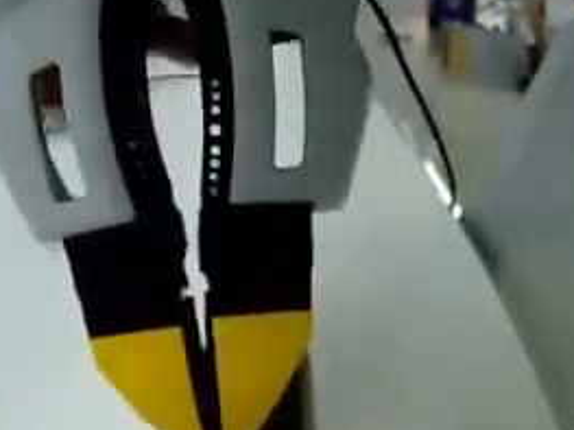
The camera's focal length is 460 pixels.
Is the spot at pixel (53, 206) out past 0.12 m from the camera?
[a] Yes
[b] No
b
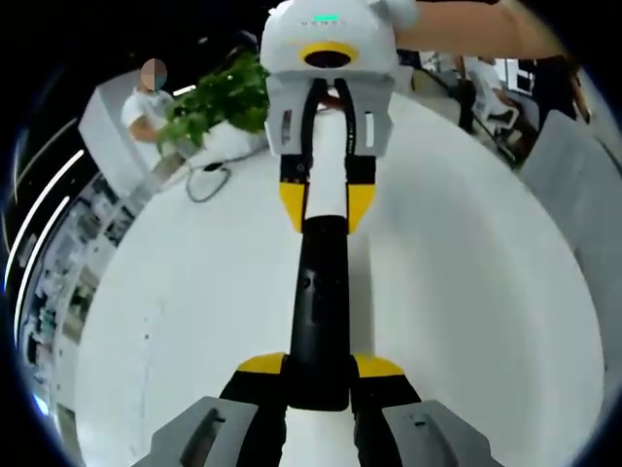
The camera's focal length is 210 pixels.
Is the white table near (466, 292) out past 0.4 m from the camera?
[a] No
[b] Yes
a
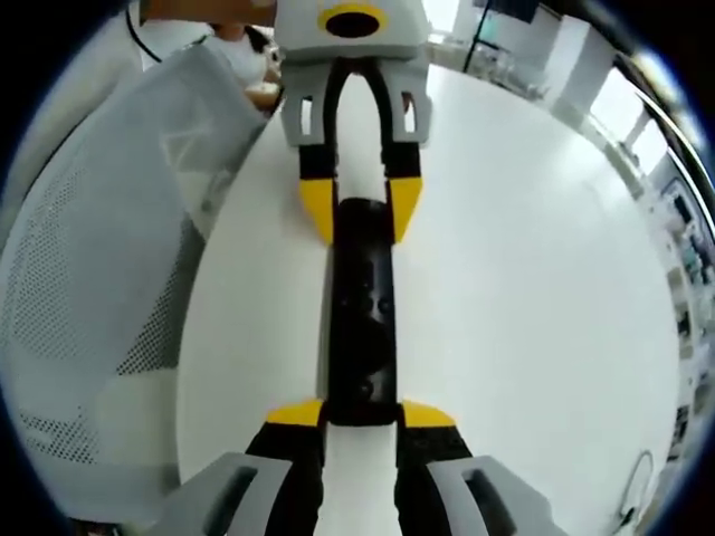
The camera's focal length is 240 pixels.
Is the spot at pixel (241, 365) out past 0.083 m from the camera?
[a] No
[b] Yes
b
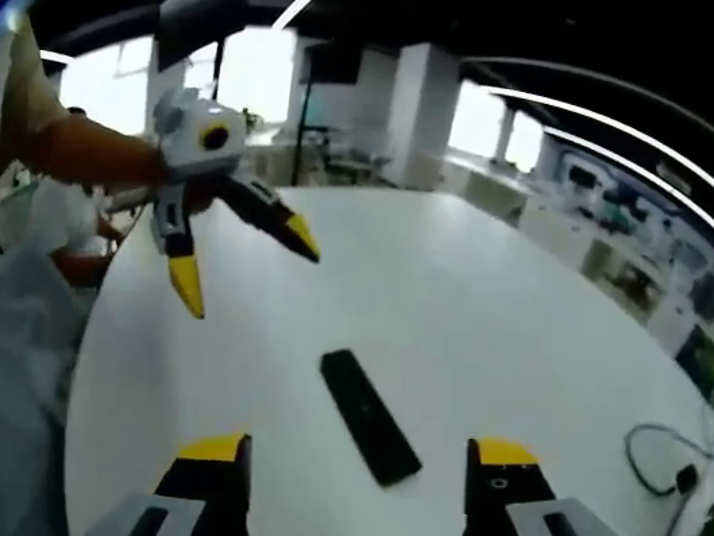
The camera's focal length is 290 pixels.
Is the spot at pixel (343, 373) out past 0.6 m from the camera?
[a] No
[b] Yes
a
